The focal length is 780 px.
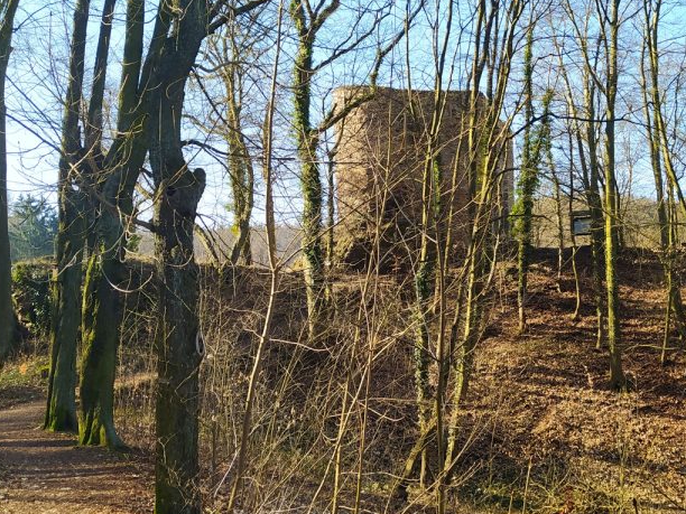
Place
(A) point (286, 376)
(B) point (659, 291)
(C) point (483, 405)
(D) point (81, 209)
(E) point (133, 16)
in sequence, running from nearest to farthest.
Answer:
1. (A) point (286, 376)
2. (E) point (133, 16)
3. (D) point (81, 209)
4. (C) point (483, 405)
5. (B) point (659, 291)

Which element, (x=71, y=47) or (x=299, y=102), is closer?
(x=71, y=47)

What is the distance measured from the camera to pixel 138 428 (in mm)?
11600

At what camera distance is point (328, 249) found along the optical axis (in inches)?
285

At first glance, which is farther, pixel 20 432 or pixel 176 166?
pixel 20 432

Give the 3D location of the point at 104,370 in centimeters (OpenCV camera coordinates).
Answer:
(-317, 151, 1059)

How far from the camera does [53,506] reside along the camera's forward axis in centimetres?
796

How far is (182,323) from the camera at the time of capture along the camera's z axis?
6.76 m

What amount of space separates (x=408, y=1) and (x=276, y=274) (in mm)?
4220

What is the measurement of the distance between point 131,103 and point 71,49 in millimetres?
1023

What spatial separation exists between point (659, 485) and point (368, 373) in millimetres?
10812

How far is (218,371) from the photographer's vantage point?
770 cm

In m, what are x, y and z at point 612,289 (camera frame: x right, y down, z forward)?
(5.76, 0.69, 16.33)

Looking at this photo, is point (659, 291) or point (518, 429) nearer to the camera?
point (518, 429)

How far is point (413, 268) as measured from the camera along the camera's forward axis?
293 inches

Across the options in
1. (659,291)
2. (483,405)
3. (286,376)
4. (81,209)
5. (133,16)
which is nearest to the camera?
(286,376)

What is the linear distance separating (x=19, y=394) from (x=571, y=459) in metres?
10.9

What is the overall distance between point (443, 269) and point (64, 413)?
26.6 ft

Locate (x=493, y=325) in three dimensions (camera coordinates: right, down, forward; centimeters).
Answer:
(360, 163, 1838)

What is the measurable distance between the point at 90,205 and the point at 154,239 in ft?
14.9

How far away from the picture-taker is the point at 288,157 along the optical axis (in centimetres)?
610

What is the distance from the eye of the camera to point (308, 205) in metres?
6.99

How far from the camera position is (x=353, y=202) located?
703cm
